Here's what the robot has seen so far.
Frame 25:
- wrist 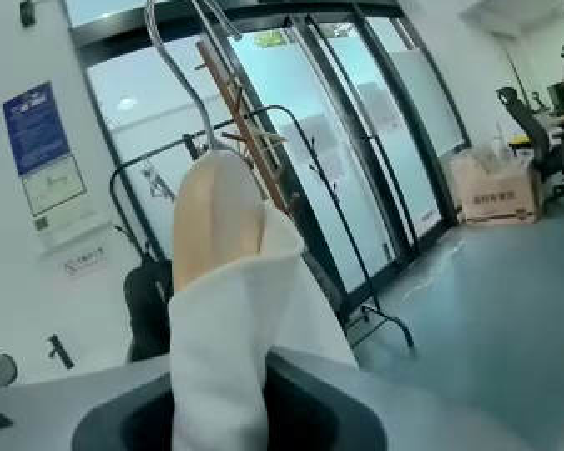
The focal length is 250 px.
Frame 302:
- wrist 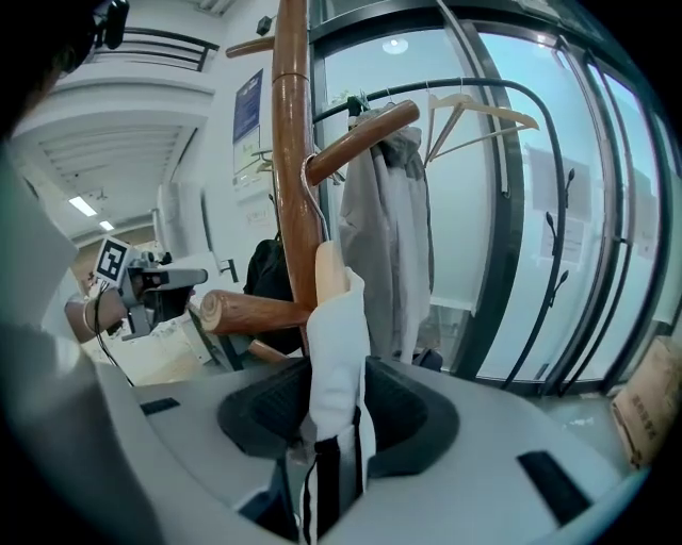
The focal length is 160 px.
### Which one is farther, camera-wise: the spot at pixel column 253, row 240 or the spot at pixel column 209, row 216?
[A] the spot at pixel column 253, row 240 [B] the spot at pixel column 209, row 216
B

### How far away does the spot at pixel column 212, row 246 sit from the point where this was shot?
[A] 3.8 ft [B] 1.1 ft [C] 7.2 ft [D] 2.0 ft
A

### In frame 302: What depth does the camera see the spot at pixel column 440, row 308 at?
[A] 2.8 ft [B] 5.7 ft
A

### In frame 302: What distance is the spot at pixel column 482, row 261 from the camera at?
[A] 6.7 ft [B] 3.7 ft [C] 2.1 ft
C

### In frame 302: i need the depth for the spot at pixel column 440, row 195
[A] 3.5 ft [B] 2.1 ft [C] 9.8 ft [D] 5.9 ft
B

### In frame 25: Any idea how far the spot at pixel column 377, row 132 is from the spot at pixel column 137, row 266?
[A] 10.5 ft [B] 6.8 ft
B

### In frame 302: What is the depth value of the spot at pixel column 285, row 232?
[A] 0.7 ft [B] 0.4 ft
B

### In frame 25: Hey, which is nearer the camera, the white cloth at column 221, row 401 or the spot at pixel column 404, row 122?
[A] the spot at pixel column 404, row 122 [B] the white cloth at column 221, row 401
B

